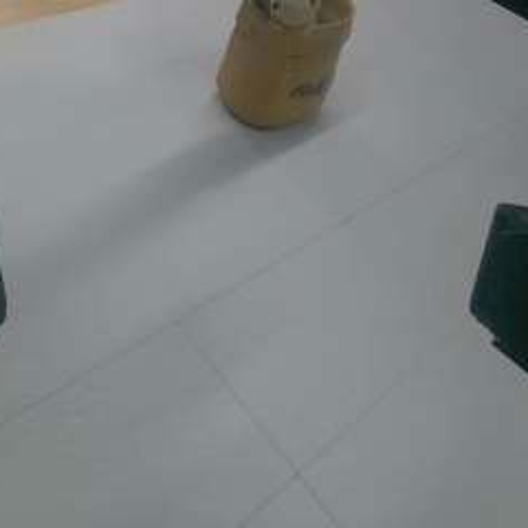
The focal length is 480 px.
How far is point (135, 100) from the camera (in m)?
0.353
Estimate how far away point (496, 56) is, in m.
0.470
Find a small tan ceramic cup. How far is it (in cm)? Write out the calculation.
Pixel: (280, 60)
Edges: (231, 40), (333, 74)
Size in the image = sqrt((333 - 231)^2 + (74 - 40)^2) = 108 px
Actual size ≈ 7.5 cm
Depth = focal length * actual size / size in the image = 480 * 7.5 / 108 = 33.3 cm
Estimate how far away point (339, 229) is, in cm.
30.3
